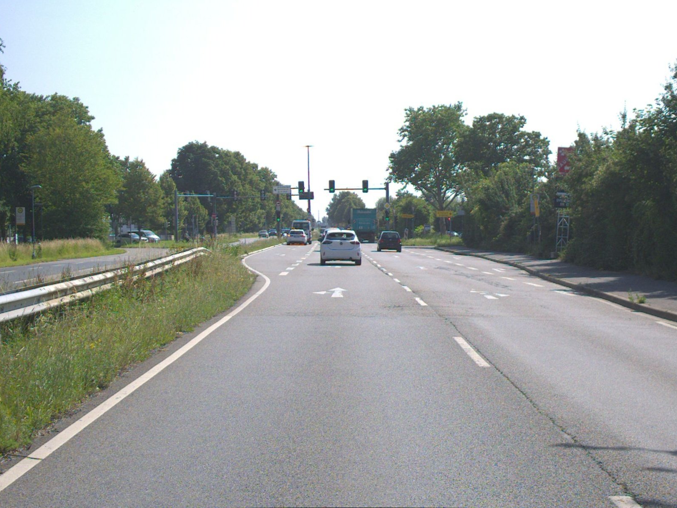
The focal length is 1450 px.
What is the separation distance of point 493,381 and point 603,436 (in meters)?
3.85

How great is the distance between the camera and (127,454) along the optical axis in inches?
395

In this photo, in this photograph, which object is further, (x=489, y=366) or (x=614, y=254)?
(x=614, y=254)

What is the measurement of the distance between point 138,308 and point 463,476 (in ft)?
41.2

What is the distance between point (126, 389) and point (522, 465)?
211 inches

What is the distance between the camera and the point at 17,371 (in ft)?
39.9

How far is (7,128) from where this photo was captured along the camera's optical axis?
72665 millimetres

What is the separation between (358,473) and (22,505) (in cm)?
215

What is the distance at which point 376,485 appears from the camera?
876 cm

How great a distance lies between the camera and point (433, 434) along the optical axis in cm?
1091

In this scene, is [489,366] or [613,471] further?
[489,366]

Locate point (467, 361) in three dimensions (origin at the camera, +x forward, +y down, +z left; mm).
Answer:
(17021, 1252, -1515)

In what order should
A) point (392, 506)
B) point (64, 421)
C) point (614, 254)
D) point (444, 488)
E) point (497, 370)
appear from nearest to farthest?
point (392, 506)
point (444, 488)
point (64, 421)
point (497, 370)
point (614, 254)

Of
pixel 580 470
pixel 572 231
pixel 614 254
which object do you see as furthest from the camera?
pixel 572 231

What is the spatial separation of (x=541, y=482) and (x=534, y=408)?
3.90 metres

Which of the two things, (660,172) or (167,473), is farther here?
(660,172)

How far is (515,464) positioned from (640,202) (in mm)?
39227

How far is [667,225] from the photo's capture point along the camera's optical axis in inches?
1728

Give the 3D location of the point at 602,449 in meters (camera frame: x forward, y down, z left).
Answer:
(10.30, 1.38, -1.88)

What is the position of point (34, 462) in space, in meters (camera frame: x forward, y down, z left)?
(9.57, 1.36, 2.00)

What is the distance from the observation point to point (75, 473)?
9157 mm

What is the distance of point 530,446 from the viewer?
10.3 meters

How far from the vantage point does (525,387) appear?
46.8 feet
